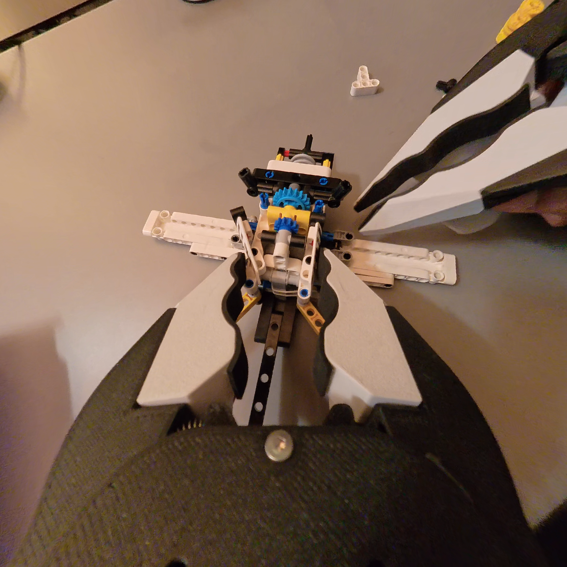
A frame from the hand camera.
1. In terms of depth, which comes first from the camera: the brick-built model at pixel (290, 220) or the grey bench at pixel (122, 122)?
That's the brick-built model.
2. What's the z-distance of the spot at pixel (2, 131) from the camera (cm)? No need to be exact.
Looks like 23 cm.
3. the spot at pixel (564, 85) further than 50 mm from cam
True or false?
true
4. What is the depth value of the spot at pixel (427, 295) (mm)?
The camera is 174 mm from the spot at pixel (427, 295).
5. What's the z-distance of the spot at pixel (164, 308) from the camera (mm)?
184 mm, roughly.
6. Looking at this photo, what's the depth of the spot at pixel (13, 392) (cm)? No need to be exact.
Estimated at 18 cm.
